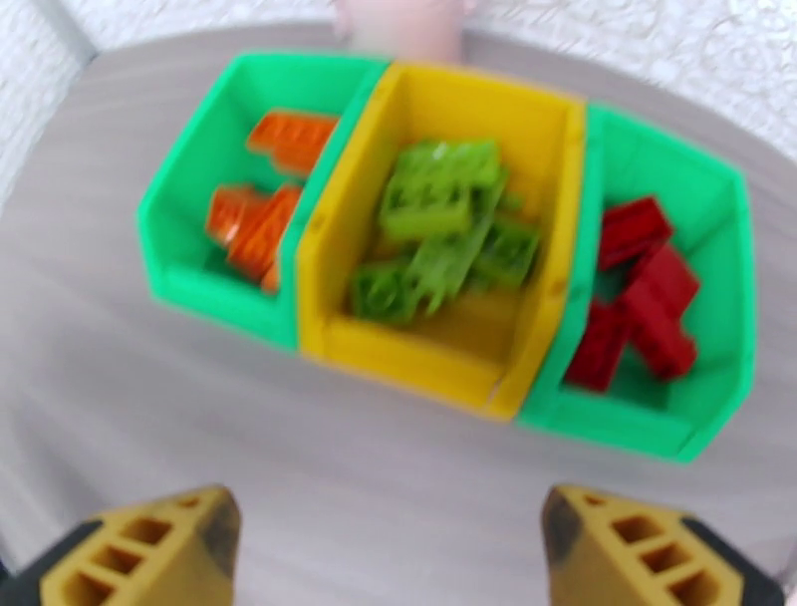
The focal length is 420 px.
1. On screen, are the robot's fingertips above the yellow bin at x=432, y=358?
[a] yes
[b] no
[b]
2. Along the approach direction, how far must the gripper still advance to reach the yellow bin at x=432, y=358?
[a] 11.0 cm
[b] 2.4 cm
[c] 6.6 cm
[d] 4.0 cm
[a]
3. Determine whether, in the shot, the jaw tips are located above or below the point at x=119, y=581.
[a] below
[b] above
[b]
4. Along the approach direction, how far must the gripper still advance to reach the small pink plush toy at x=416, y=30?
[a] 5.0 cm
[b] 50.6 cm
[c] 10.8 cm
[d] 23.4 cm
[d]
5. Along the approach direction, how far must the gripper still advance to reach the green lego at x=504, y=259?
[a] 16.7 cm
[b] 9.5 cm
[a]
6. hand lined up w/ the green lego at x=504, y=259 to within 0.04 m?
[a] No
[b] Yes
[a]
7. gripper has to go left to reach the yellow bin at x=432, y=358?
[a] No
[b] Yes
[a]
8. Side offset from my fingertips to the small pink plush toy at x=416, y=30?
Right by 1.3 cm.
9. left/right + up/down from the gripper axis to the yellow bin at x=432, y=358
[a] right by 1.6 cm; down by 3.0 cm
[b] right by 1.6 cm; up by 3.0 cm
[a]
